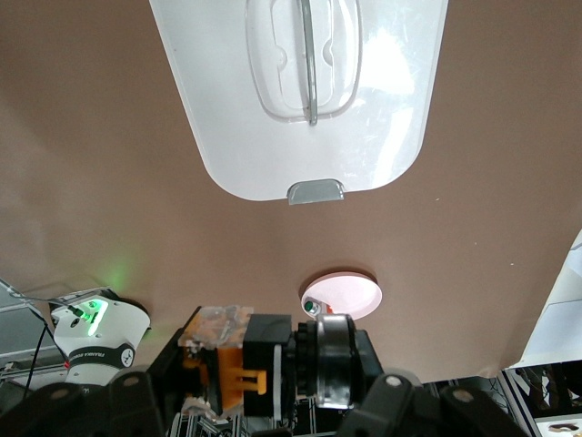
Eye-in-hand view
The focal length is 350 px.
- depth of point (x=558, y=354): 44.1 inches
- point (x=154, y=154) depth from viewpoint: 21.4 inches
- more remote of point (x=288, y=370) and point (x=87, y=169): point (x=87, y=169)
- viewer distance to point (x=544, y=231): 27.8 inches
- point (x=361, y=241) range from camera: 27.7 inches
- real distance point (x=154, y=154) to point (x=441, y=285): 26.6 inches
